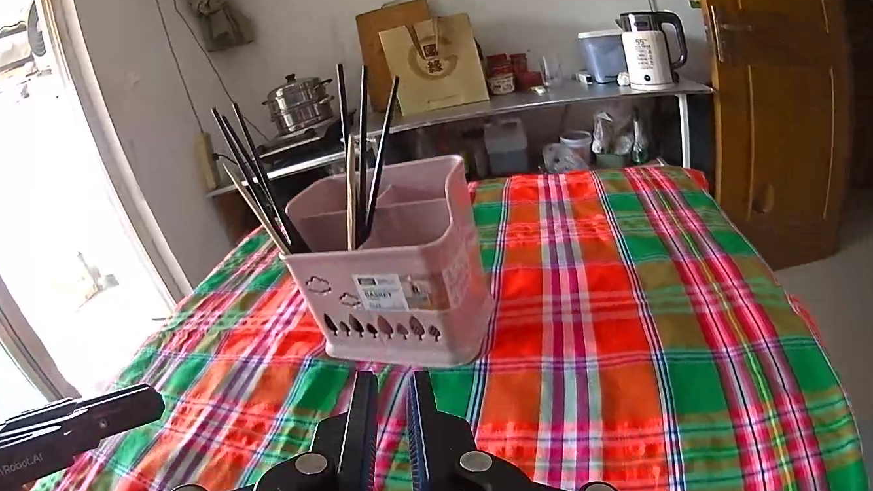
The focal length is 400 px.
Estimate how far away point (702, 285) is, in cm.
27.9
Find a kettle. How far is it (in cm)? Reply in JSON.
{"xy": [651, 69], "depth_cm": 84.0}
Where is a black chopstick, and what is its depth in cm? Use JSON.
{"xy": [371, 211], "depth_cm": 31.0}
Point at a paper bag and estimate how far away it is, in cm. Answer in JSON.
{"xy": [432, 54], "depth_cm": 118.0}
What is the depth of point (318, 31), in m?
1.47
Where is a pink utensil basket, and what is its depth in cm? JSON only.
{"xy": [408, 296], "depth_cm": 29.1}
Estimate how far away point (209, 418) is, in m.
0.33
